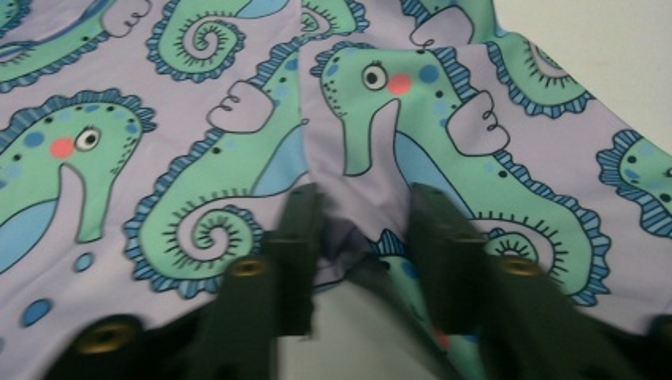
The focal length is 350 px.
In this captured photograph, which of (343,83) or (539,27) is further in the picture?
(539,27)

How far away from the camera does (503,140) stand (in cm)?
11.2

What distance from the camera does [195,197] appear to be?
0.097 meters

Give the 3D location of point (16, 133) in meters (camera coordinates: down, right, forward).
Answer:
(-0.018, -0.104, 0.111)

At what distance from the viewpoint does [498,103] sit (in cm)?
12.1

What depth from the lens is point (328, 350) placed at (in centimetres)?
9.9

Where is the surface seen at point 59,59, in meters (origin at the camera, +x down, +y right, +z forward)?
(-0.052, -0.110, 0.136)

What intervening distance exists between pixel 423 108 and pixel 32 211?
0.123m

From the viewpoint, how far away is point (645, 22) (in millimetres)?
161

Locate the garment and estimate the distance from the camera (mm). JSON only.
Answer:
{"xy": [198, 119], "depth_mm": 117}

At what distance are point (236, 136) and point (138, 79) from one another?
5.1cm

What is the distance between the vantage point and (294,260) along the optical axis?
0.250ft

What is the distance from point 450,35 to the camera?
0.463 feet

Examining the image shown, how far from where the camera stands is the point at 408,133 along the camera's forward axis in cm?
11.4

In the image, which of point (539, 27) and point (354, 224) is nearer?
point (354, 224)

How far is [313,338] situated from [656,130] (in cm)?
15.1

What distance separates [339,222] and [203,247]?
37 millimetres

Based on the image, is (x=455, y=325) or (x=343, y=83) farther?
(x=343, y=83)
